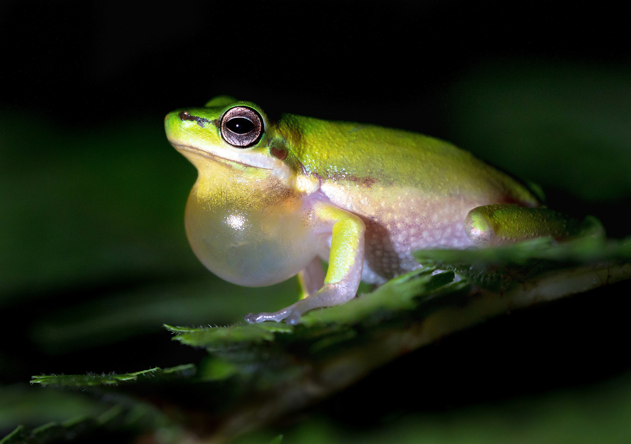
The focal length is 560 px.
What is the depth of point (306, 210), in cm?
3.8
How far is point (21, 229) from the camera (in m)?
0.042
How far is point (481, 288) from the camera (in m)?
0.024
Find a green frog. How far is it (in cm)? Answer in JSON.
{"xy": [335, 200], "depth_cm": 3.8}
